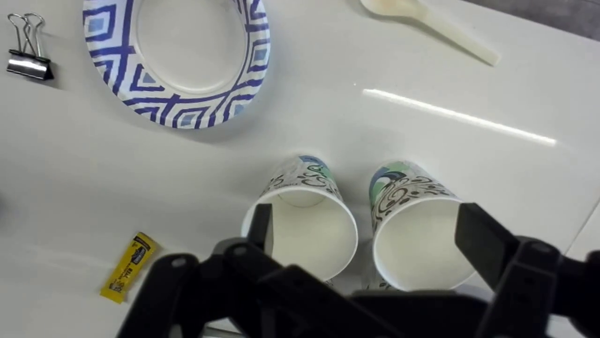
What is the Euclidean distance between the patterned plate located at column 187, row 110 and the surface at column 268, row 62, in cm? 8.8
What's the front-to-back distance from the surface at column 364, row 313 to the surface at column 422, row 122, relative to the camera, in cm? 25.9
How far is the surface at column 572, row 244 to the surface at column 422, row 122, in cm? 23.1
